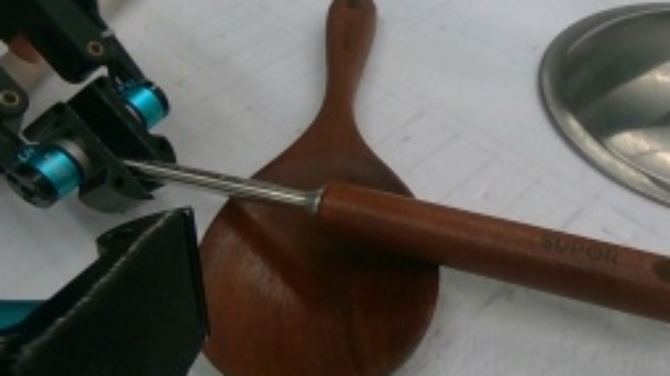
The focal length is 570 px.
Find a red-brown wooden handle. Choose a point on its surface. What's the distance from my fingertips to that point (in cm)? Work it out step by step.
Where the fingertips would meet: at (458, 237), depth ≈ 11.2 cm
Red-brown wooden handle: at (539, 251), depth ≈ 15.7 cm
Ahead = object depth − fingertip depth = 15.7 − 11.2 = 4.5 cm
Right of the fingertips ≈ 2.6 cm
Down from the fingertips ≈ 0.6 cm
Distance = √(ahead² + right² + down²) = √(4.5² + 2.6² + 0.6²) = 5.2 cm
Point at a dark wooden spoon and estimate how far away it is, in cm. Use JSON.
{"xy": [303, 285], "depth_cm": 16.9}
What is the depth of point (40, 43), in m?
0.19
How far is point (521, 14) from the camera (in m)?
0.29
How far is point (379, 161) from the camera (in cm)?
20.0
